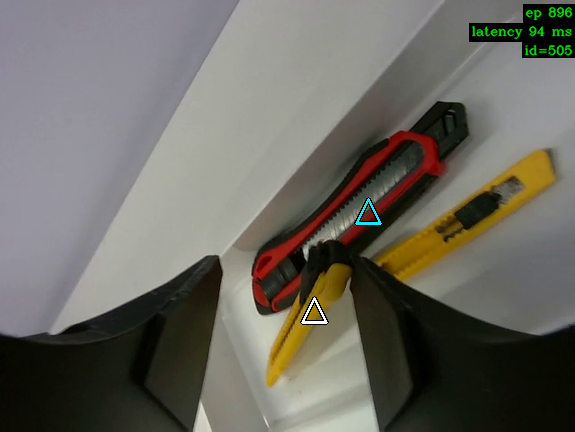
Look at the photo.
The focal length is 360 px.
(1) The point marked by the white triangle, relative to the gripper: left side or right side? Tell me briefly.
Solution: The point marked by the white triangle? right.
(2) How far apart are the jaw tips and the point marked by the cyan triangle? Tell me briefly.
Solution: It measures 0.049 m.
